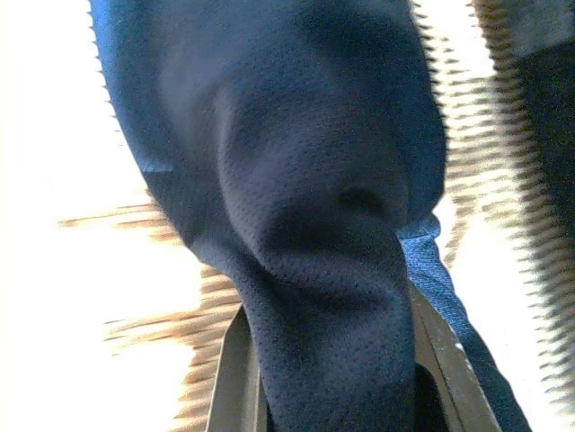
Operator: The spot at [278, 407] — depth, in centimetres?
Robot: Approximately 6.9 cm.
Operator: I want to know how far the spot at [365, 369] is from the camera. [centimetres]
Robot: 6.8 cm.
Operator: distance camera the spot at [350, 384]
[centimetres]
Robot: About 6.7 cm.
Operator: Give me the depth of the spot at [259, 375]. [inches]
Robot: I'd estimate 2.9 in.
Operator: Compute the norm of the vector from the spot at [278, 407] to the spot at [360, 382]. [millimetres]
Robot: That's roughly 17 mm.
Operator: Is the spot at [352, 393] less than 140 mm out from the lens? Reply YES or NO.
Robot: YES.
